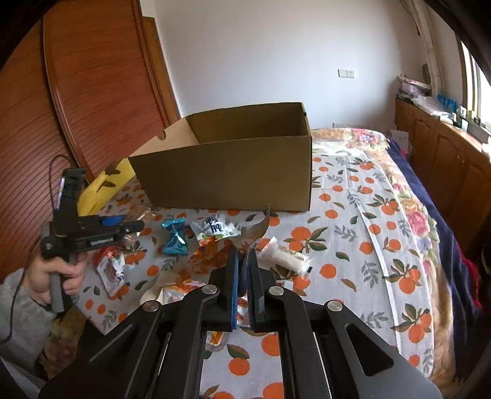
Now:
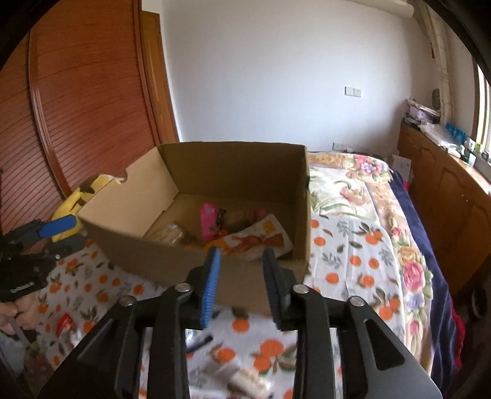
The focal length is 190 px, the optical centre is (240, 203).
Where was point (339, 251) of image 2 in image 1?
[340, 173]
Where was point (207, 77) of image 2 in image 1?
[208, 72]
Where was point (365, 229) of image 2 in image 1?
[359, 161]
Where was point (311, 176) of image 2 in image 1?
[314, 149]
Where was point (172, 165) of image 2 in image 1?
[199, 131]
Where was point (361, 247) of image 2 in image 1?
[357, 171]
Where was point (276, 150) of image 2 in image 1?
[281, 107]
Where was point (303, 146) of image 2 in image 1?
[300, 103]
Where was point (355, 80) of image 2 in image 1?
[348, 62]
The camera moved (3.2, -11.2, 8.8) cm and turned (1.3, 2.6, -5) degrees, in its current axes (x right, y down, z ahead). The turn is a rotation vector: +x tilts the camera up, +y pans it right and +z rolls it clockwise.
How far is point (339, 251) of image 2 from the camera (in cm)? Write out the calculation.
In image 1: (340, 173)
Lens distortion: too large to triangulate
Depth ≈ 26.7 cm
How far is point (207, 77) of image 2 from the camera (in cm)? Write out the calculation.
In image 1: (208, 72)
Lens distortion: too large to triangulate
Depth ≈ 167.1 cm
